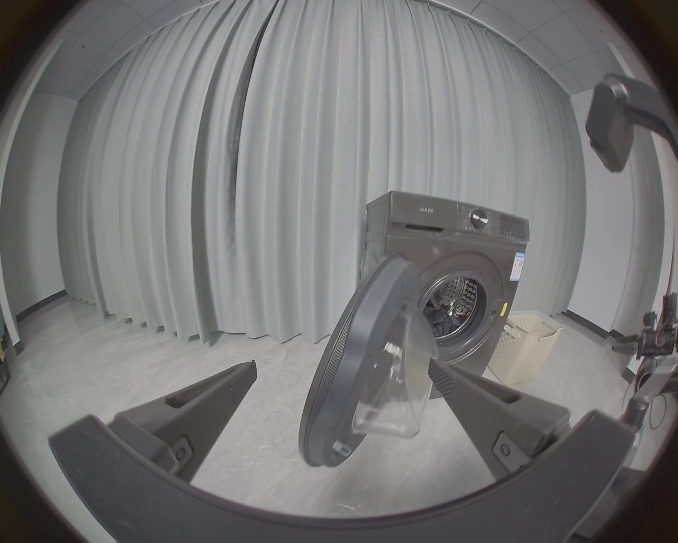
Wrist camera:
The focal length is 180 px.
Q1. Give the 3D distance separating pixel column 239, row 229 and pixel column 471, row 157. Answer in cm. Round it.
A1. 144 centimeters

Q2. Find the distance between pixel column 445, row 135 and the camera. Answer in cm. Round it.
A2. 83 centimeters

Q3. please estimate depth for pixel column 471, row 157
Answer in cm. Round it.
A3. 85 centimeters

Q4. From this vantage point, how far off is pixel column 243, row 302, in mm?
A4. 1030 millimeters

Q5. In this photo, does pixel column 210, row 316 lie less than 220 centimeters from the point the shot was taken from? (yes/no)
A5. Yes

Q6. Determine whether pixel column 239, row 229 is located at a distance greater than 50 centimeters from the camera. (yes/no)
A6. Yes

